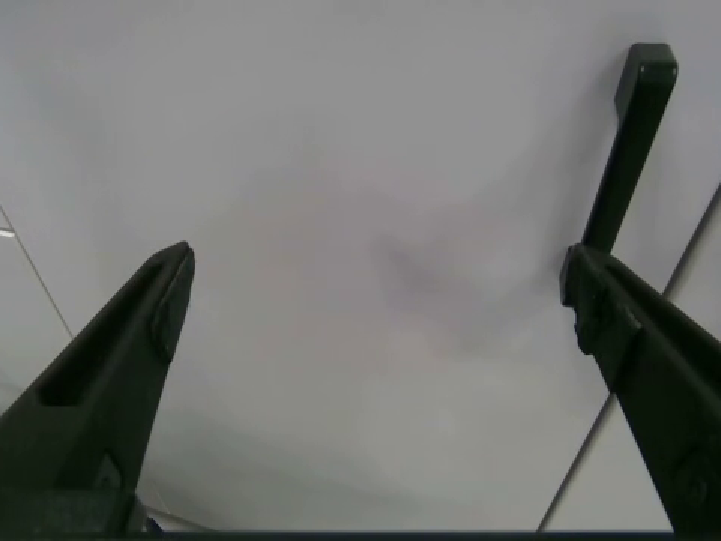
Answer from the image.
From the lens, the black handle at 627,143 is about 0.166 meters away.
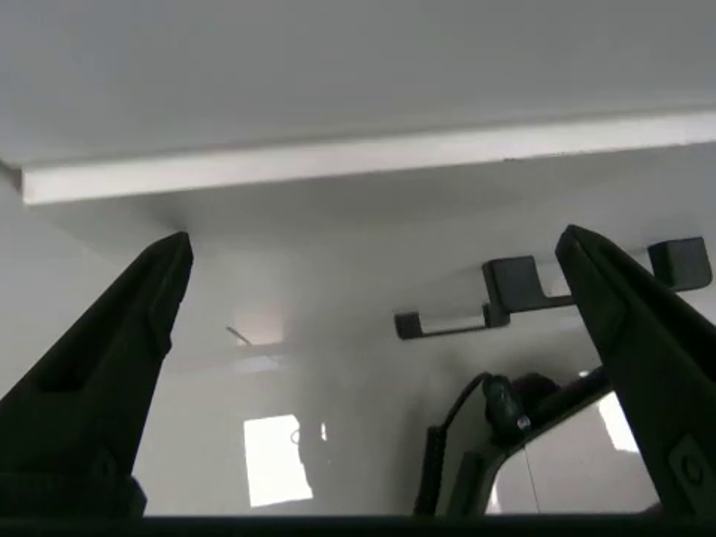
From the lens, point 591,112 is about 0.131 meters away.
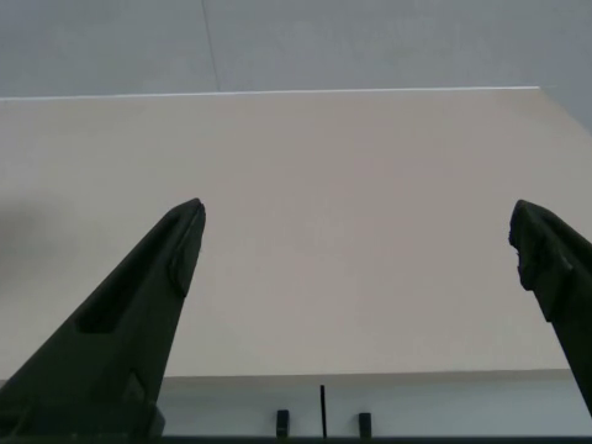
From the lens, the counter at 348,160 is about 0.535 meters away.
